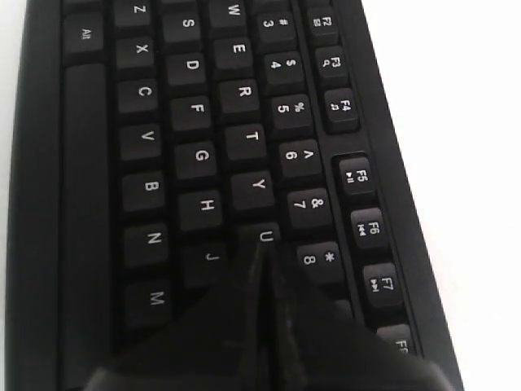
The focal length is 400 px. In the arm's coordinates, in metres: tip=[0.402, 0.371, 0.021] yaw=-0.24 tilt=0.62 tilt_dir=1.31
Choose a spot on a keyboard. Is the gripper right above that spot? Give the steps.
Keyboard: at (187, 129)
Where the gripper would land: (262, 290)
Offset right in the picture ~ -0.029 m
Offset up in the picture ~ 0.058 m
Picture right, in the arm's axes = (cos(yaw), sin(yaw)) = (cos(-0.24), sin(-0.24)) = (0.971, -0.238)
Picture up, in the arm's axes = (-sin(yaw), cos(yaw)) = (0.238, 0.971)
Move = offset right * picture right + offset up * picture up = -0.029 * (0.971, -0.238) + 0.058 * (0.238, 0.971) = (-0.014, 0.063) m
Target = tip + move = (0.402, 0.371) + (-0.014, 0.063) = (0.388, 0.434) m
Length of the move = sqrt((-0.014)**2 + 0.063**2) = 0.065 m
Lined up (within 0.02 m)? 0.065 >= 0.02, so no
